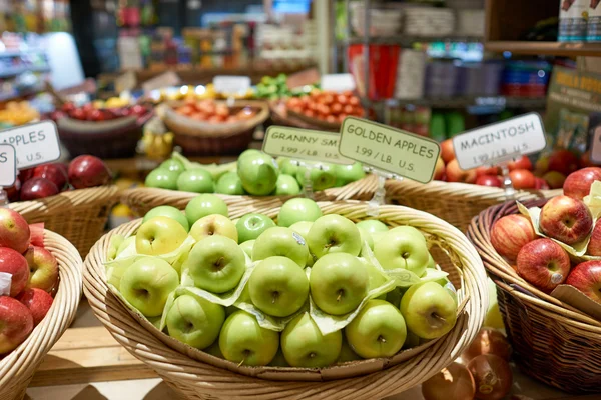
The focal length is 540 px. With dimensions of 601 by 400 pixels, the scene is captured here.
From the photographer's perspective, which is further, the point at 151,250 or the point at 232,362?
the point at 151,250

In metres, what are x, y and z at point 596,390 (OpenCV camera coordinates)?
(0.63, 0.41, 1.17)

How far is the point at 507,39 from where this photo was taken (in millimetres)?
2189

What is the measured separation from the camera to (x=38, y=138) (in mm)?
1548

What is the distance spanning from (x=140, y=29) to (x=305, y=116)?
20.5 ft

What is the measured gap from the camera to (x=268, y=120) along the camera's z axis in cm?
355

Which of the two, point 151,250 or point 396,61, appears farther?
point 396,61

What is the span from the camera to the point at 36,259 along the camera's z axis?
1.20 metres

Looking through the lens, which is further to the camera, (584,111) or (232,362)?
(584,111)

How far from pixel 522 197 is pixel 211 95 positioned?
9.20ft

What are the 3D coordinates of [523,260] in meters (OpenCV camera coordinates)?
(0.48, 0.13, 1.16)

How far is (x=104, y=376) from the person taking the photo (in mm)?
1273

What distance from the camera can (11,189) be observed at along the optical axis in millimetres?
1619

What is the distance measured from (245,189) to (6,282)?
753 millimetres

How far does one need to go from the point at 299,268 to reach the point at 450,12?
10.9ft

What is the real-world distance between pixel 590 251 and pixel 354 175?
0.76 metres

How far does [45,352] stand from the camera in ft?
3.19

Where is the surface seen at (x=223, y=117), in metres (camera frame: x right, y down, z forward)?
(-0.47, -0.51, 3.33)

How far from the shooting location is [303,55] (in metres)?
5.91

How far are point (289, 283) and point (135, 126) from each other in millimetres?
2369

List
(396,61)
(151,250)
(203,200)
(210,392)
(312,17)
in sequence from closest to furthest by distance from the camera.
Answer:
(210,392), (151,250), (203,200), (396,61), (312,17)

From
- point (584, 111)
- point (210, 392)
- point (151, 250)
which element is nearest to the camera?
point (210, 392)

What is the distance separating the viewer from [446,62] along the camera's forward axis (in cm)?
387
